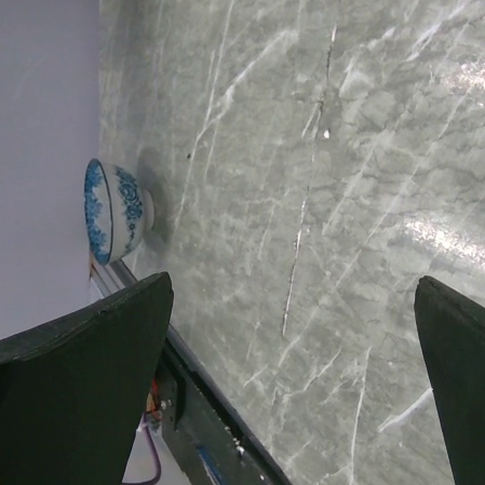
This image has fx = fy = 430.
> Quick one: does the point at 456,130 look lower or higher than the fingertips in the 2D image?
higher
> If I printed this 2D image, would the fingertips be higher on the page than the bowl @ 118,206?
no
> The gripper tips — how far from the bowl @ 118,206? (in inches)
13.4 inches
